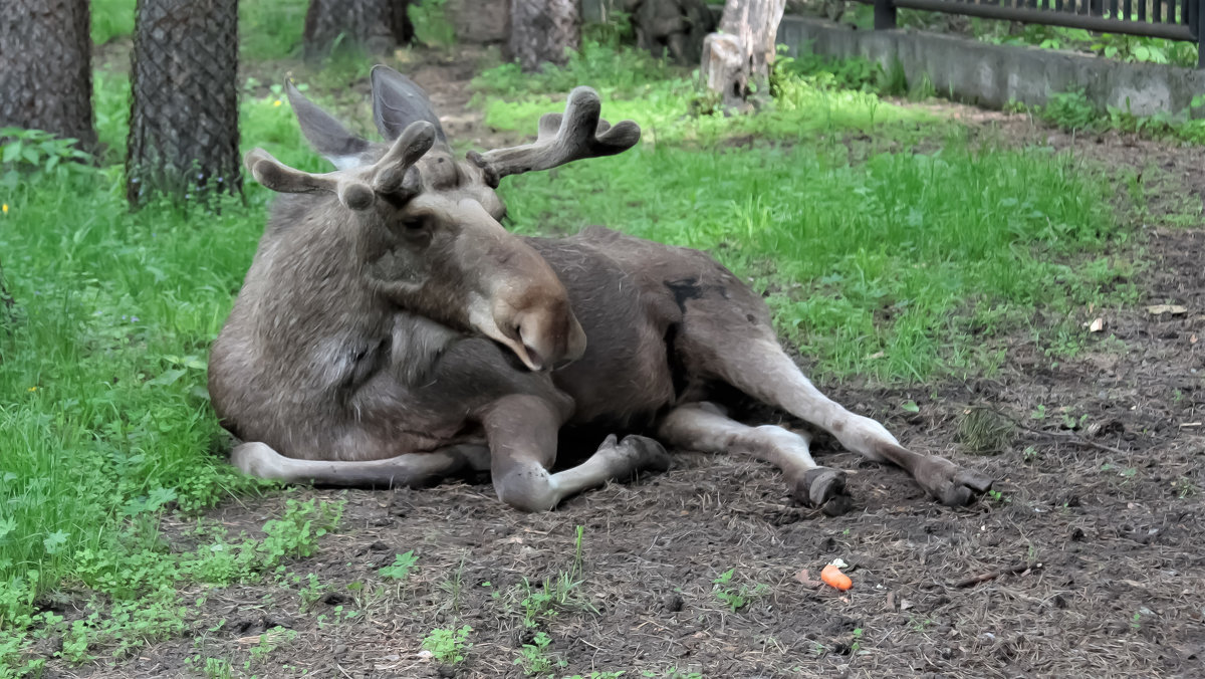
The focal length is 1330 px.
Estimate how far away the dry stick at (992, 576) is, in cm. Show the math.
Edges: (954, 586), (1039, 562)
Physical span: about 28.7 cm
Apparent span = sqrt((1039 - 954)^2 + (586 - 562)^2) = 88 px
Distance = focal length * physical span / apparent span = 1330 * 28.7 / 88 = 433.8 cm
